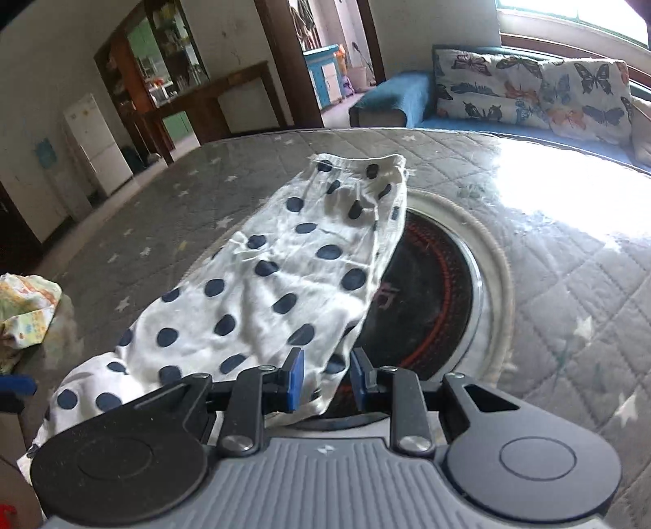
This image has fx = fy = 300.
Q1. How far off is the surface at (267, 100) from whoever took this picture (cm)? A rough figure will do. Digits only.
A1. 215

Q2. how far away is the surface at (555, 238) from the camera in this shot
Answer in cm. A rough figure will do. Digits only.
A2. 22

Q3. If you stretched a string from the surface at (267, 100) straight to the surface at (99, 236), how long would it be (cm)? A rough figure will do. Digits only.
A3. 219

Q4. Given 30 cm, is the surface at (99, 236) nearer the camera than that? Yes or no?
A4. no

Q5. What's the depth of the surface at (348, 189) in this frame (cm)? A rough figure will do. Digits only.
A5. 31

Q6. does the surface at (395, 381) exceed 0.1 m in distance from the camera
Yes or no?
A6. no

